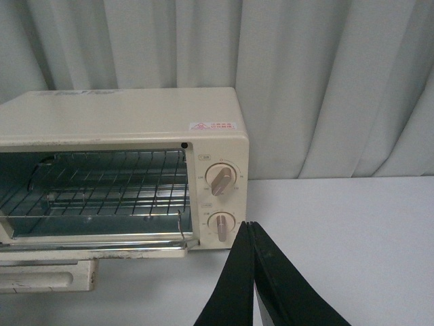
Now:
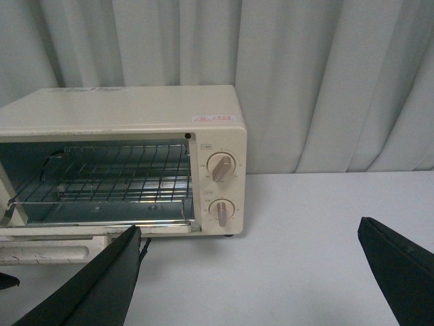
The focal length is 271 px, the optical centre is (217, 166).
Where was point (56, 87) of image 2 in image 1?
[45, 90]
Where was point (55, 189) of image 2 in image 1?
[45, 198]
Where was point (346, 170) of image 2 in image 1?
[352, 176]
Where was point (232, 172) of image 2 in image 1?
[233, 184]
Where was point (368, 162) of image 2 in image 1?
[375, 167]
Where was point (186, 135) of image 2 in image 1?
[183, 144]
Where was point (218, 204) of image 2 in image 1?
[218, 217]
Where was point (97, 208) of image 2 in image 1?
[89, 218]
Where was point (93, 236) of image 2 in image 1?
[78, 261]
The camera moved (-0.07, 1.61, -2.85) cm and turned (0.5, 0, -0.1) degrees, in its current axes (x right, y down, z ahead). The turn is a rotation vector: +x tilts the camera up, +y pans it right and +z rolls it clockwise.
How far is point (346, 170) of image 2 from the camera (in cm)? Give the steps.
Same point in image 1: (352, 176)
Lens distortion: small
Corrected for the turn = (352, 176) rotated by (-0.5, 0, 0.1) degrees = (352, 179)
Disparity in y = 179 - 170 = 9 px, too small to triangulate
Depth ≈ 62.0 cm
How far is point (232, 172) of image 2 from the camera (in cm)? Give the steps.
Same point in image 1: (233, 184)
Lens distortion: small
Corrected for the turn = (233, 184) rotated by (-0.5, 0, 0.1) degrees = (233, 186)
Disparity in y = 186 - 172 = 14 px
Pixels from centre = 186 - 166 = 20 px
Depth = (focal length × move down - pixels from centre × move ahead) / disparity = (271 × 1.61 - 20 × (-2.85)) / 14 = (436.31 - (-57)) / 14 = 493.31 / 14 = 35.2 cm
